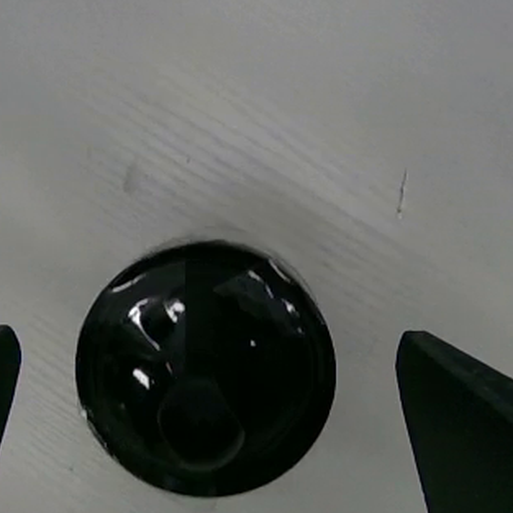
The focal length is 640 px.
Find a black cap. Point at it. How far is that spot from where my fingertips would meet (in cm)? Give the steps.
Where the fingertips would meet: pixel (207, 342), depth: about 14.9 cm
Black cap: pixel (205, 369), depth: about 14.0 cm
Ahead = object depth - fingertip depth = 14.0 - 14.9 = -0.9 cm
Right of the fingertips: about 0.0 cm
Down from the fingertips: about 0.5 cm
Straight-line distance = sqrt(ahead^2 + right^2 + down^2) = sqrt((-0.9)^2 + 0.0^2 + 0.5^2) = 1.0 cm
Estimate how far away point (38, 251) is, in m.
0.255
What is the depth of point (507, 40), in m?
0.249
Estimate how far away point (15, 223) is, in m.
0.254
